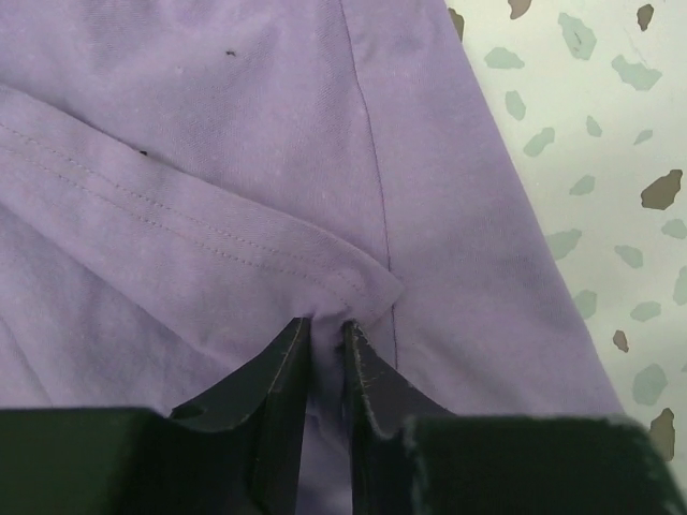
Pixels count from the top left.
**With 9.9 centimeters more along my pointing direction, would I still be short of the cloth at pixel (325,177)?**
No

